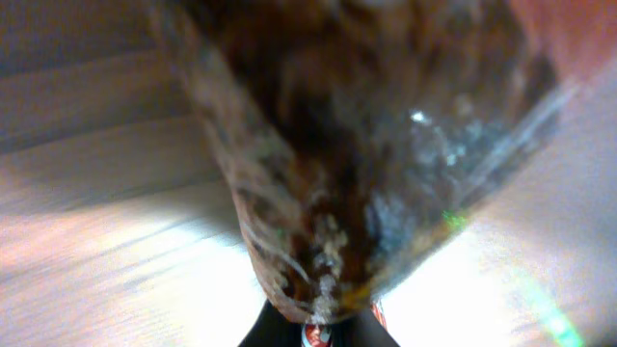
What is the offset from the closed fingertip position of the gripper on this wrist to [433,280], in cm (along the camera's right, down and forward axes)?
(5.2, 0.9, 3.1)

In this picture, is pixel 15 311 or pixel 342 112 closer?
pixel 342 112

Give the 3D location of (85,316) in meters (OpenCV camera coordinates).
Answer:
(-0.069, 0.045, 0.097)

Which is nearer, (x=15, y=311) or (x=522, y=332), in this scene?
(x=15, y=311)

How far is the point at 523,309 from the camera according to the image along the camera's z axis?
6.83 inches

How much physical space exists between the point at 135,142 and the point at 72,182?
0.057ft

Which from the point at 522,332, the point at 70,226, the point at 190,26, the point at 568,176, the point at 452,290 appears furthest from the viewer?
the point at 522,332

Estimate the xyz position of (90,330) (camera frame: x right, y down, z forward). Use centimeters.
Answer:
(-7.1, 5.2, 10.2)

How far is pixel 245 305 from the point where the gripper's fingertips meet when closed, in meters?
0.029

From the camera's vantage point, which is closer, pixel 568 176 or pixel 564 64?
pixel 564 64

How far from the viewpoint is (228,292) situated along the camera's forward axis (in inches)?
4.07

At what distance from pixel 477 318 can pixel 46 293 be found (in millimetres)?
190

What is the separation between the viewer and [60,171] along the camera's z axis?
2.49 inches

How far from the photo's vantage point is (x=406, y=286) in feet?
0.407

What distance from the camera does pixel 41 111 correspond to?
55 mm

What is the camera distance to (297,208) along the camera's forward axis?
0.224 ft

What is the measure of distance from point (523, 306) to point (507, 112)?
0.494 feet

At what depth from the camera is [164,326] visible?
0.109 metres

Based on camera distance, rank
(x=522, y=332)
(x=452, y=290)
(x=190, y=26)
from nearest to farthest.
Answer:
1. (x=190, y=26)
2. (x=452, y=290)
3. (x=522, y=332)

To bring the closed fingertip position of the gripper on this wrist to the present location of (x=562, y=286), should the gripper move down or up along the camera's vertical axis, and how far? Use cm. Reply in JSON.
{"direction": "down", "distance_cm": 2.5}

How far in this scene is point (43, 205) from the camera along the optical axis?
0.222 ft

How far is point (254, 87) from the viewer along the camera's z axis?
0.055 m

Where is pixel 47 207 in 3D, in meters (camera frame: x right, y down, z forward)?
(-0.057, 0.008, 0.068)

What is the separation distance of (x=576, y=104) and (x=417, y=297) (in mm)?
92

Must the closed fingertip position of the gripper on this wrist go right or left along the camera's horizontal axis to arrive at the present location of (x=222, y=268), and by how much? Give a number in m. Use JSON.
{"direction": "left", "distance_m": 0.025}

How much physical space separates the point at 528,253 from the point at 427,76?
109 millimetres

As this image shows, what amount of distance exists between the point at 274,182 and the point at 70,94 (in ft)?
0.130
